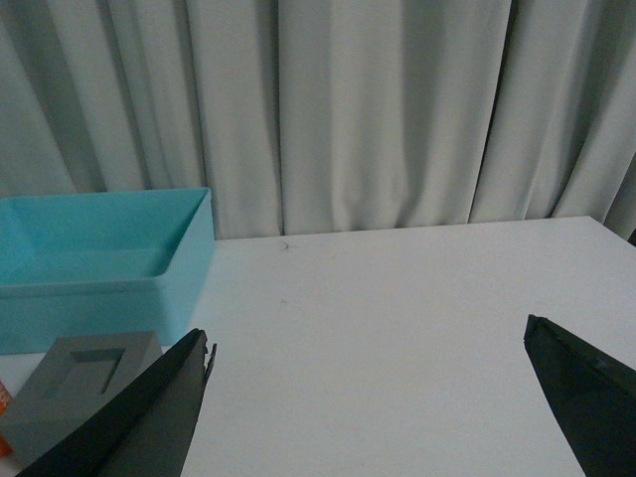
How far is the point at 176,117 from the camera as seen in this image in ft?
1.79

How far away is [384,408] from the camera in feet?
1.25

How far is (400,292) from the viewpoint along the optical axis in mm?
537

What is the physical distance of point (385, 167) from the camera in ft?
2.04

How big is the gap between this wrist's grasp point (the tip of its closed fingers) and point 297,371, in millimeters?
347

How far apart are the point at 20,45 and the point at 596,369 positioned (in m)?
0.67

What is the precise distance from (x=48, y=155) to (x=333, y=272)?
44.8 centimetres

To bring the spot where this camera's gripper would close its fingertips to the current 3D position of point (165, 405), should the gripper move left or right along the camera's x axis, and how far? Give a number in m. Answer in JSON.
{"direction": "left", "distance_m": 0.038}

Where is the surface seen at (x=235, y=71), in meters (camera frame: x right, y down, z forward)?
(-0.112, -0.231, 0.528)

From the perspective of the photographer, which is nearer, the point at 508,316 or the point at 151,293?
the point at 151,293

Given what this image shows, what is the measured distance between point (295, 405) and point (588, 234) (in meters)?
0.57

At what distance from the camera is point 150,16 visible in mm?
476

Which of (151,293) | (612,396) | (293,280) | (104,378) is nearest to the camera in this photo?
(612,396)

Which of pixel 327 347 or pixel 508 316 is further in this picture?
pixel 508 316

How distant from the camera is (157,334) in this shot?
44.9cm

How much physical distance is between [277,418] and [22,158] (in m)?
0.52

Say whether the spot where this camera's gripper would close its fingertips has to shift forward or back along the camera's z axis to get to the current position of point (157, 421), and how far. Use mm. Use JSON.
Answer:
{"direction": "back", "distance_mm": 26}

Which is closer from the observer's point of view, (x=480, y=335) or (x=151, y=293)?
(x=151, y=293)

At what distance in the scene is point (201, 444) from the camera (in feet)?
1.17

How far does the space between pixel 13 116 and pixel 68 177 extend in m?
0.10

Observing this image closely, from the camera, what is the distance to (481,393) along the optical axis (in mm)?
395

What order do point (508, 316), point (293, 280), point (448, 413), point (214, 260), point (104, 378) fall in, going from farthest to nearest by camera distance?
point (214, 260) > point (293, 280) > point (508, 316) > point (448, 413) > point (104, 378)

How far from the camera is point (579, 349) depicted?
8.3cm

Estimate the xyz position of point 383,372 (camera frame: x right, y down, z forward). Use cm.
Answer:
(6.9, 13.8, 42.2)

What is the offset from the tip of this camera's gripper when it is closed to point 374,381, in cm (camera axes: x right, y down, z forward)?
(5.0, 12.1, 31.2)

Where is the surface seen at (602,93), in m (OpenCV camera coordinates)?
(0.419, -0.220, 0.577)
